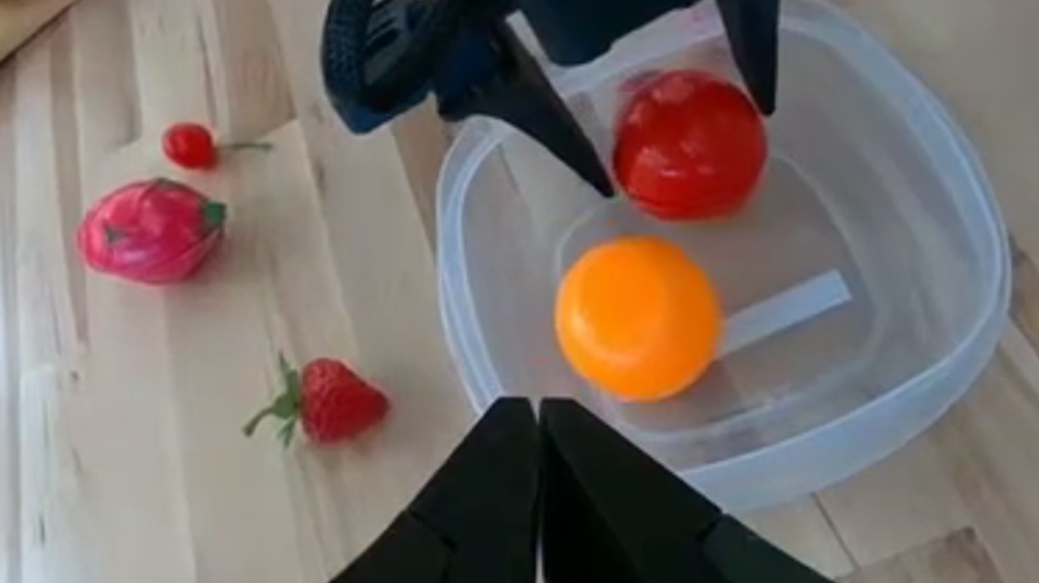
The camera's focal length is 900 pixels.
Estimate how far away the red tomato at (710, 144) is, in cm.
30.6
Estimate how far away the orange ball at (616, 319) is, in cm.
28.7
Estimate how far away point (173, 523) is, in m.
0.36
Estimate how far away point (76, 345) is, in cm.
43.2
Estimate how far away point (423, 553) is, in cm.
6.7
